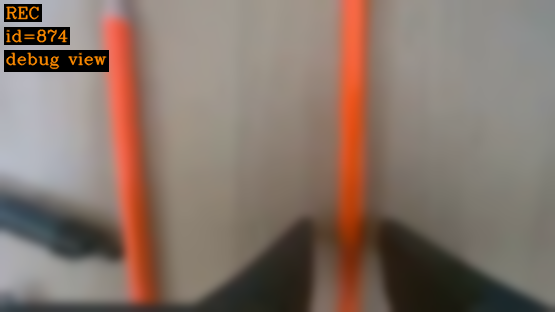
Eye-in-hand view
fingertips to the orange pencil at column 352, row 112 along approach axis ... 0.006 m
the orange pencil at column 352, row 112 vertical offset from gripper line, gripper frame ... 0.040 m up
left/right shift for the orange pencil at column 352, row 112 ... 0.001 m right
